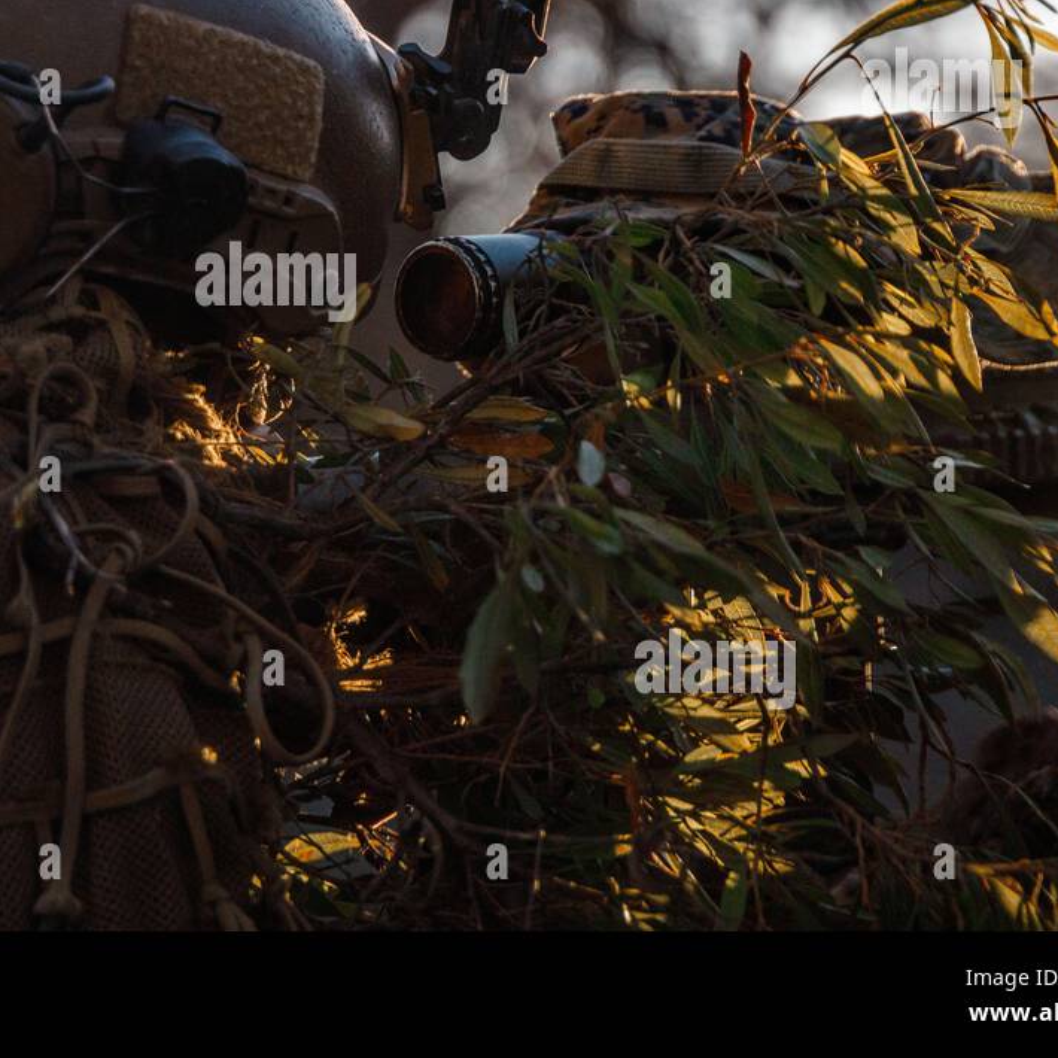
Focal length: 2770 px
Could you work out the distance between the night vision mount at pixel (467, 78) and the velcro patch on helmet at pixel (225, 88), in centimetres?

12.3 centimetres

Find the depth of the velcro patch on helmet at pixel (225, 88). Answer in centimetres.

92.9 centimetres

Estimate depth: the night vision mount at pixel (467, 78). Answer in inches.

39.9 inches

